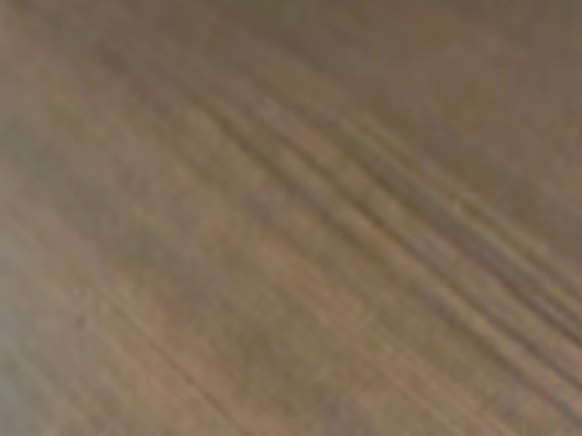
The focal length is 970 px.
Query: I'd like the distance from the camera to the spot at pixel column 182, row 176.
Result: around 344mm
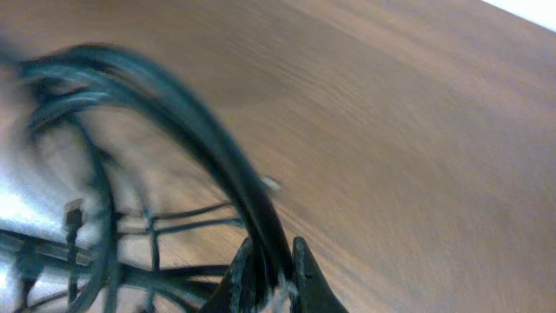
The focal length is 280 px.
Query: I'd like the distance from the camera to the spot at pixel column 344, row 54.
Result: around 362mm
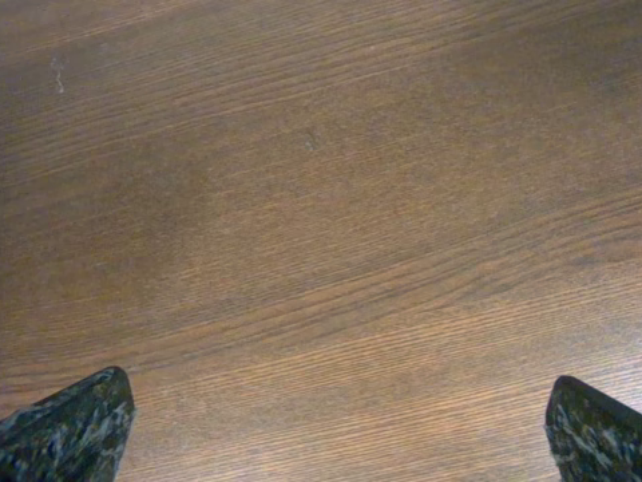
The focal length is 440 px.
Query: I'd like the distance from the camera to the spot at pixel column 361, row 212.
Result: around 293mm
